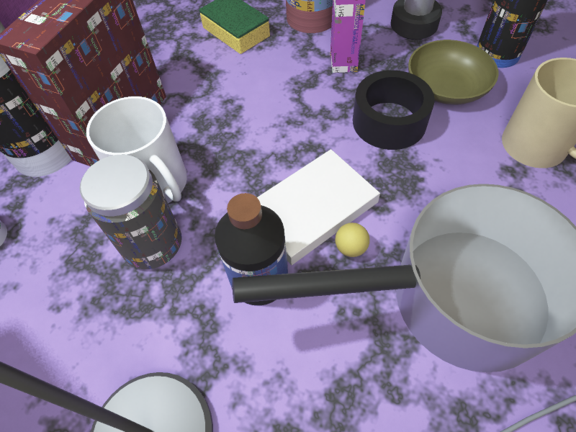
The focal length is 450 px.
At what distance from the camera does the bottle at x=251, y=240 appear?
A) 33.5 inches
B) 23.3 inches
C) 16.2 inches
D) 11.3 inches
C
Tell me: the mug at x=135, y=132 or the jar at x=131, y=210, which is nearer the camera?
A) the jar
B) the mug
A
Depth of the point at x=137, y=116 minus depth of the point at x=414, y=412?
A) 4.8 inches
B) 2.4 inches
A
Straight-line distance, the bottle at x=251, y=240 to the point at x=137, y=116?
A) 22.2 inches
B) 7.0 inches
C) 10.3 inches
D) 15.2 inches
C
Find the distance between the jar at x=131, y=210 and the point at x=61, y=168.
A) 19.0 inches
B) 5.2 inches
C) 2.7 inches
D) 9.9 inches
D
